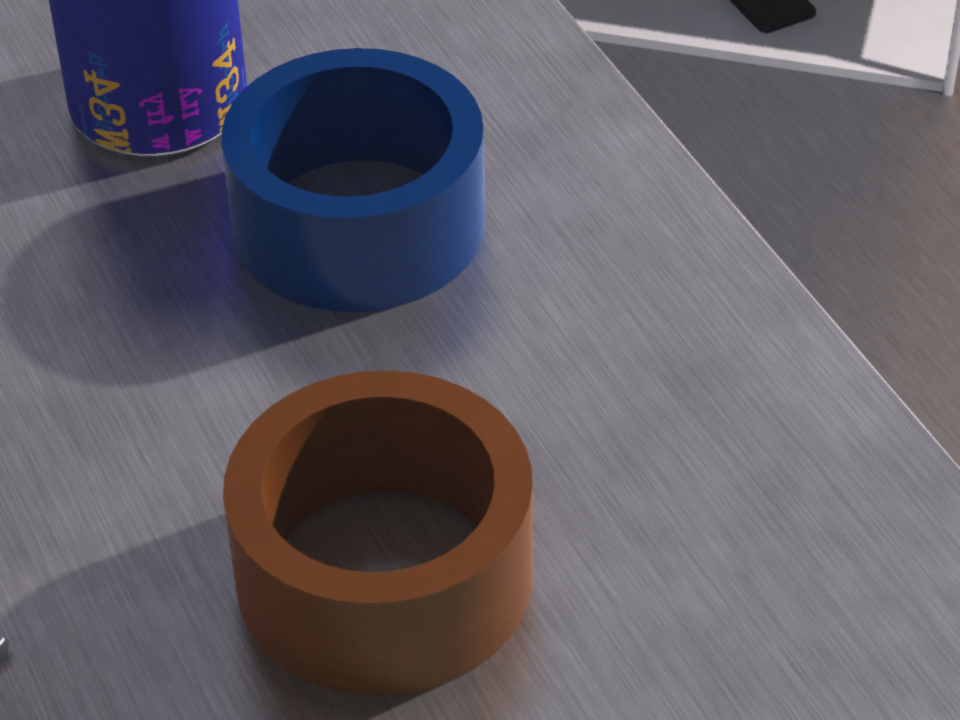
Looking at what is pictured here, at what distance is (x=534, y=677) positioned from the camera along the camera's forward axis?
772 mm

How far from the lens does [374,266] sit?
876 millimetres

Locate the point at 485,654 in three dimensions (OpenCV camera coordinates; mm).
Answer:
(2, 97, 774)

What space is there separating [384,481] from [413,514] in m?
0.016

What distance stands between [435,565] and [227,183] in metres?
0.216

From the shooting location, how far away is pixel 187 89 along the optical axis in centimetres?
93.3

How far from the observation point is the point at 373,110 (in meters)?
0.934

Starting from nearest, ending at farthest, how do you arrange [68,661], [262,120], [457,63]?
[68,661], [262,120], [457,63]

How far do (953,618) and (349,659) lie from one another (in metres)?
0.202

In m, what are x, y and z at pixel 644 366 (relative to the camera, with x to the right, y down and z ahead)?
(0.061, 0.002, 0.870)

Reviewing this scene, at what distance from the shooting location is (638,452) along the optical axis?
84.0 cm

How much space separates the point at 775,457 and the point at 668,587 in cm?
7.2

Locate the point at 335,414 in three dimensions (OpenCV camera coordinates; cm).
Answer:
(-4.9, 1.8, 79.6)

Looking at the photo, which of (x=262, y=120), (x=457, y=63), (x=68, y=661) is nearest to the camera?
(x=68, y=661)

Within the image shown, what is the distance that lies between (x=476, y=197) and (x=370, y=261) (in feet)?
0.167

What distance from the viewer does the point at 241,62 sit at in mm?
958

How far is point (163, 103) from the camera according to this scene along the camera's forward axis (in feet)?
3.061

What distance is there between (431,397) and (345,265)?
10.0 centimetres

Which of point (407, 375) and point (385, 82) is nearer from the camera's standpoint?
point (407, 375)

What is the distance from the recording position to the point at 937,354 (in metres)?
2.151

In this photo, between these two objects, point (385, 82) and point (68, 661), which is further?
point (385, 82)

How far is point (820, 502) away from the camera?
32.38 inches
